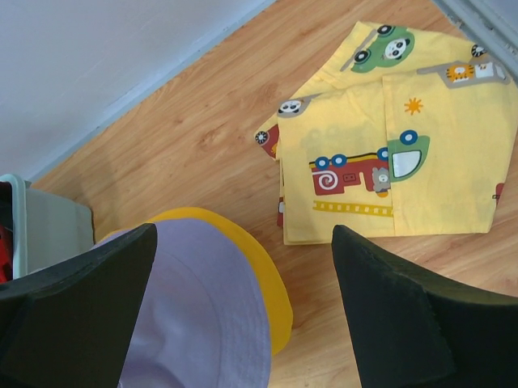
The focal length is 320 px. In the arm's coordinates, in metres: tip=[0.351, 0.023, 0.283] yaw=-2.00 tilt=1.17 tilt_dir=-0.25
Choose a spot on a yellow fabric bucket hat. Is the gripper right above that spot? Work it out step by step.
Yellow fabric bucket hat: at (261, 279)
Going straight down, the gripper lands at: (338, 261)
Offset right in the image ≈ -0.057 m
Offset up in the image ≈ -0.022 m
Image right, in the arm's axes = (cos(yaw), sin(yaw)) = (cos(-2.00), sin(-2.00)) = (-0.416, -0.909)
Image up, in the arm's axes = (-sin(yaw), cos(yaw)) = (0.909, -0.416)
Move = offset right × image right + offset up × image up = -0.057 × (-0.416, -0.909) + (-0.022) × (0.909, -0.416) = (0.004, 0.061) m
Goal = tip + move = (0.351, 0.023) + (0.004, 0.061) = (0.355, 0.084) m
Length of the move = √(0.004² + 0.061²) = 0.061 m
Lined up (within 0.02 m)? 0.061 ≥ 0.02, so no
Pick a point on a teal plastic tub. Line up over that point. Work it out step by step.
Teal plastic tub: at (52, 230)
Going straight down, the gripper lands at: (338, 261)
Offset right in the image ≈ -0.398 m
Offset up in the image ≈ 0.046 m
Image right, in the arm's axes = (cos(yaw), sin(yaw)) = (cos(-2.00), sin(-2.00)) = (-0.416, -0.909)
Image up, in the arm's axes = (-sin(yaw), cos(yaw)) = (0.909, -0.416)
Move = offset right × image right + offset up × image up = -0.398 × (-0.416, -0.909) + 0.046 × (0.909, -0.416) = (0.207, 0.343) m
Goal = tip + move = (0.351, 0.023) + (0.207, 0.343) = (0.558, 0.366) m
Length of the move = √(0.207² + 0.343²) = 0.401 m
Lined up before the move (within 0.02 m)? 0.401 ≥ 0.02, so no
